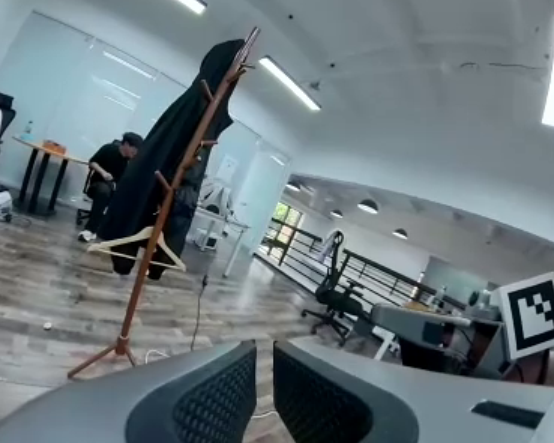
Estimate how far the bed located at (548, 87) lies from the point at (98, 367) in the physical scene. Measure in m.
can't see any bed

camera to the pole located at (149, 241) distance pls
Measure in m.
0.84 m

